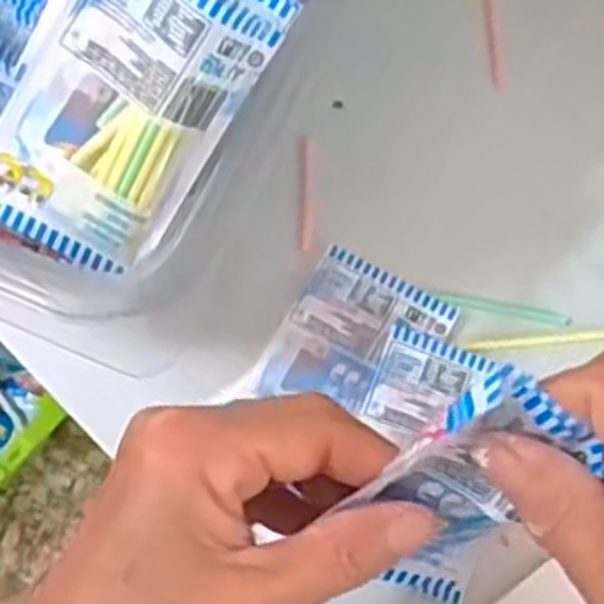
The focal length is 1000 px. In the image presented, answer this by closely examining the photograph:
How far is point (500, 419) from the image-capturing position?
0.253 meters

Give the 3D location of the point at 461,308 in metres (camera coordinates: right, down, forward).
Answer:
(0.072, 0.003, 0.454)

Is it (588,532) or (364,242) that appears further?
(364,242)

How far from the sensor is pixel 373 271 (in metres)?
0.460

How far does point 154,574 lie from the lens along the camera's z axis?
25.3 cm

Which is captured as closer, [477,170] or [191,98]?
[191,98]

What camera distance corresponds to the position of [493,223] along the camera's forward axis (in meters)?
0.474

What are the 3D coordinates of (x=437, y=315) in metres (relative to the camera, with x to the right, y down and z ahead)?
(0.060, 0.006, 0.452)

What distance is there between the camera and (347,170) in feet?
1.573

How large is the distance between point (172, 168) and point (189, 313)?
132 mm

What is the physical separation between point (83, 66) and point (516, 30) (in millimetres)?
262

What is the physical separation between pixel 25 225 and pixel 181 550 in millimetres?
144

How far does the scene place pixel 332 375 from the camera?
1.440 feet

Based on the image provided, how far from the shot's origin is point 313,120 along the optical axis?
0.487 m

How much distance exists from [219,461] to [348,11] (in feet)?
1.008

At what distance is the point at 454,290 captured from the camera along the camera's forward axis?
45.8 centimetres

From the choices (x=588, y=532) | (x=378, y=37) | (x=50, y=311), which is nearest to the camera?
(x=588, y=532)

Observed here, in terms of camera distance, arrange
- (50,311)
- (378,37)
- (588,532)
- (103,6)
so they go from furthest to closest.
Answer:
(378,37) → (50,311) → (103,6) → (588,532)

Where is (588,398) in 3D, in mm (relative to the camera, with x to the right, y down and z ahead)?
(68, 23, 238)

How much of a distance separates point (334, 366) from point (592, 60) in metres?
0.204

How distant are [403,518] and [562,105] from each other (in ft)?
0.946

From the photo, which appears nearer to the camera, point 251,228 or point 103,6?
point 103,6

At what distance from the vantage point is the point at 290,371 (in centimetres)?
44.0
